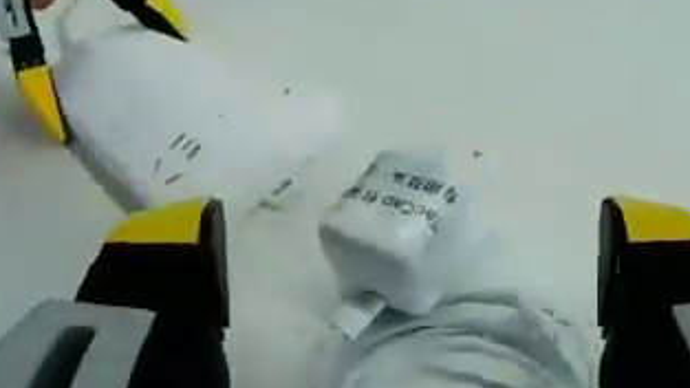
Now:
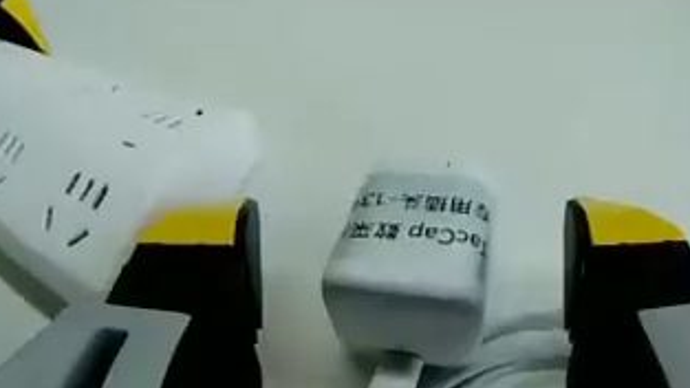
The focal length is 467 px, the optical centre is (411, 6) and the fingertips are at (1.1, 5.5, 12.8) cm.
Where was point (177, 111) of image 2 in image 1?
[272, 90]
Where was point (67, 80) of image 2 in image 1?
[194, 63]
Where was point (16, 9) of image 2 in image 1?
[160, 5]
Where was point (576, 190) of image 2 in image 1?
[626, 188]
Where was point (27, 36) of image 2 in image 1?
[170, 26]
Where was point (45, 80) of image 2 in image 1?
[176, 64]
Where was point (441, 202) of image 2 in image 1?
[419, 181]
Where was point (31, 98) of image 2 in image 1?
[163, 78]
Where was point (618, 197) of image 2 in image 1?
[663, 196]
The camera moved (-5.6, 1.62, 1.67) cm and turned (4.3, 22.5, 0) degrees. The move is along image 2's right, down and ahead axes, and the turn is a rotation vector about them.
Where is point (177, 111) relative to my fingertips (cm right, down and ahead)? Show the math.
Same point in image 1: (272, 90)
Lens distortion: too large to triangulate
Depth ≈ 14.7 cm
Right of the camera ≈ -8.3 cm
Down from the camera ≈ 3.7 cm
From the fingertips = (right, down, depth) - fingertips = (-8.3, 3.7, 14.7) - (1.1, 5.5, 12.8) = (-9.4, -1.8, 1.9) cm
Between the fingers? no
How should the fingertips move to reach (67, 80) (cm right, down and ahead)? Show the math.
Same point in image 1: (194, 63)
Lens distortion: too large to triangulate
Depth ≈ 15.5 cm
Right of the camera ≈ -14.5 cm
Down from the camera ≈ 3.1 cm
From the fingertips = (right, down, depth) - fingertips = (-14.5, 3.1, 15.5) - (1.1, 5.5, 12.8) = (-15.6, -2.4, 2.7) cm
Between the fingers? no
